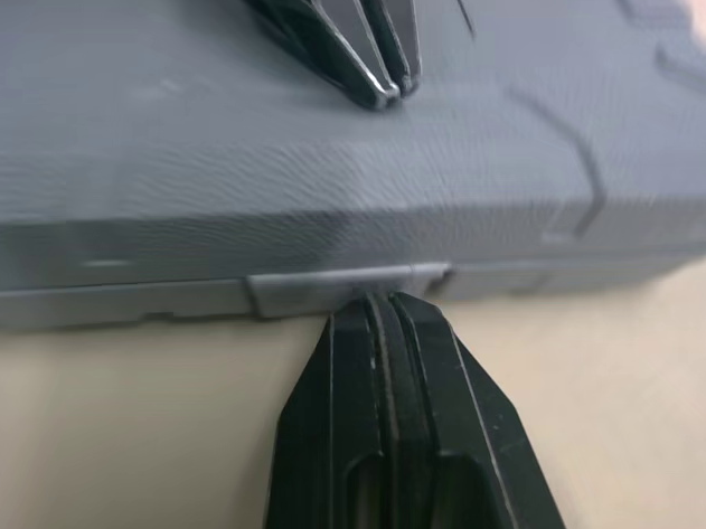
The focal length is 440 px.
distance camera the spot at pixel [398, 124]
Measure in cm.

About 7.8 centimetres from the camera.

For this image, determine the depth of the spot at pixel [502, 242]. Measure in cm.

8.2 centimetres or so.

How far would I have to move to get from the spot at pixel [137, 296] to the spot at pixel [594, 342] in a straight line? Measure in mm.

That's roughly 107 millimetres.

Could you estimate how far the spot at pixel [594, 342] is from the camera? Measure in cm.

Estimated at 11.2 centimetres.

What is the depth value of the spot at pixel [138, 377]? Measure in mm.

Estimated at 96 millimetres.

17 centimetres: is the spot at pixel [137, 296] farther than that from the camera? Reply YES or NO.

NO

